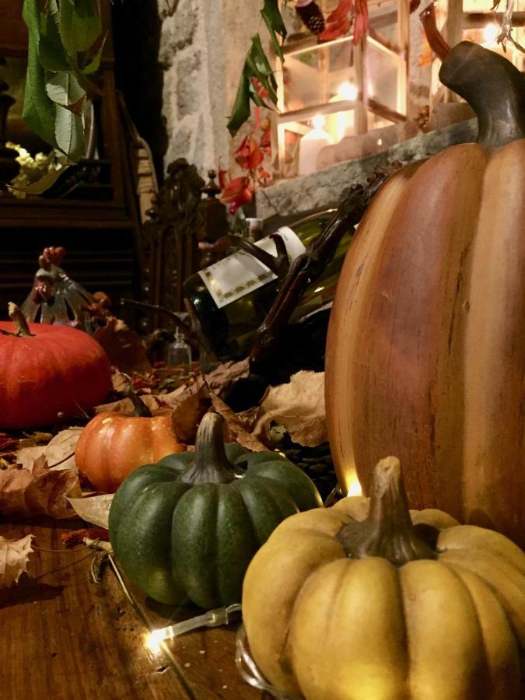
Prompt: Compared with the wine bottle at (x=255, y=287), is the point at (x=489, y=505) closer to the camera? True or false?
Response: True

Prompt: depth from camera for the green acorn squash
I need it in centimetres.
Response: The green acorn squash sits about 44.4 cm away.

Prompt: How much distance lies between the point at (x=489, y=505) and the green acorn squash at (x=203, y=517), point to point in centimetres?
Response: Close to 14.4 cm.

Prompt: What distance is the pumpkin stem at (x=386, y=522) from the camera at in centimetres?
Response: Maybe 38.7 cm.

